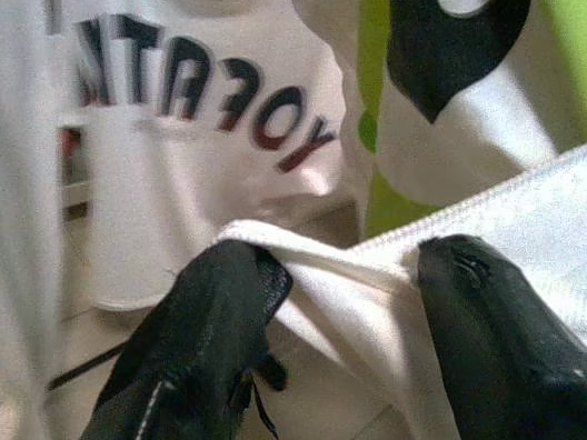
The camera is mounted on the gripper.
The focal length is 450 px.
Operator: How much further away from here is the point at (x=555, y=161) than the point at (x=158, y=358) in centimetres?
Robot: about 4 cm
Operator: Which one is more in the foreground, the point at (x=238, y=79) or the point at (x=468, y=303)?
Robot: the point at (x=468, y=303)
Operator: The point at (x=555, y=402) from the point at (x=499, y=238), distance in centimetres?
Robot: about 5 cm
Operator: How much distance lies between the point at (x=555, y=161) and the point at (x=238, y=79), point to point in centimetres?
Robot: about 50 cm
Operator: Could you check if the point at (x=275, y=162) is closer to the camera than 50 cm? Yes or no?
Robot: no
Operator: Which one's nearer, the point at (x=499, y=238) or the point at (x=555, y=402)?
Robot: the point at (x=555, y=402)
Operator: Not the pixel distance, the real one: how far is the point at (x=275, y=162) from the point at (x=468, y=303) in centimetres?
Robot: about 58 cm
